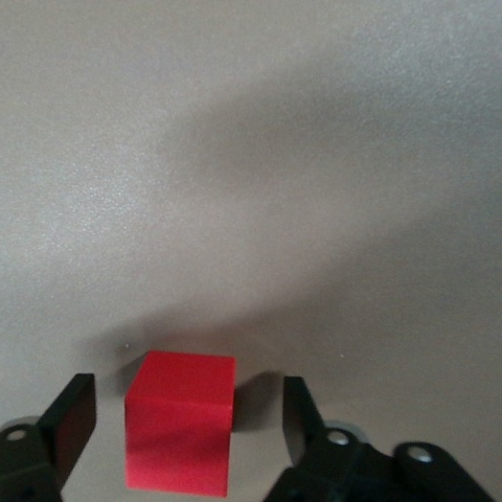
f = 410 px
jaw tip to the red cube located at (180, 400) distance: 29 mm.
